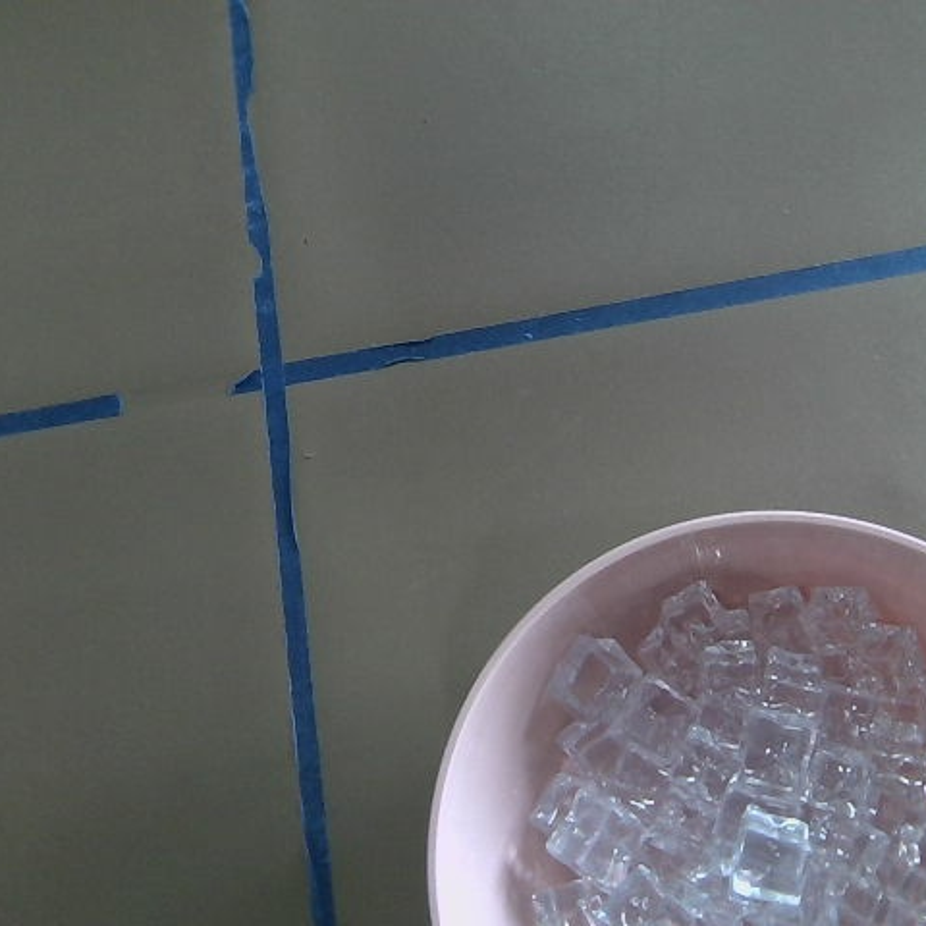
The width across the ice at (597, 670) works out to 25mm.
